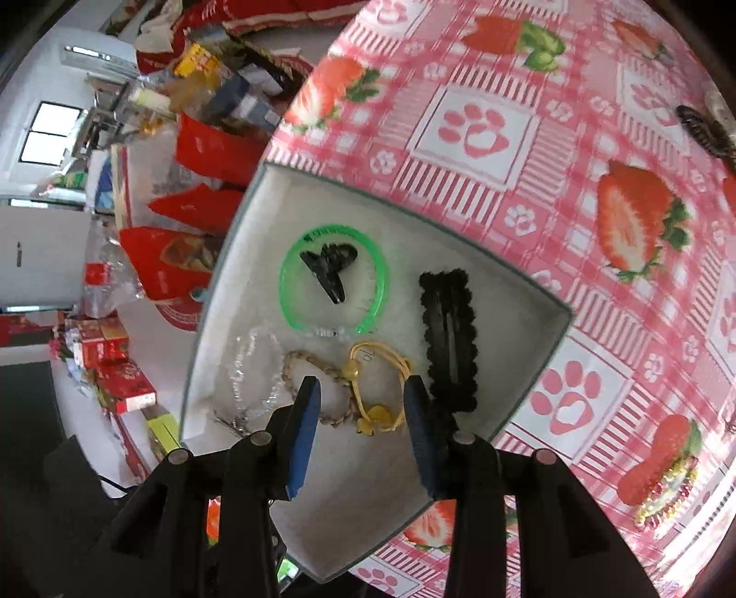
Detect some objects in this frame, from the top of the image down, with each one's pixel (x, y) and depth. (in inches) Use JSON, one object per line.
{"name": "red plastic package", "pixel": [204, 150], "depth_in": 12.5}
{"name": "red plastic package", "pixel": [203, 208], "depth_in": 12.8}
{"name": "red plastic package", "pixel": [169, 264], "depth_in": 14.8}
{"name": "black hair clip", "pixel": [326, 266], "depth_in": 6.6}
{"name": "black hair clip", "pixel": [448, 316], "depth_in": 5.8}
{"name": "brown braided bracelet", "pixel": [335, 373], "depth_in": 7.2}
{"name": "yellow hair tie", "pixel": [378, 417], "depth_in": 6.6}

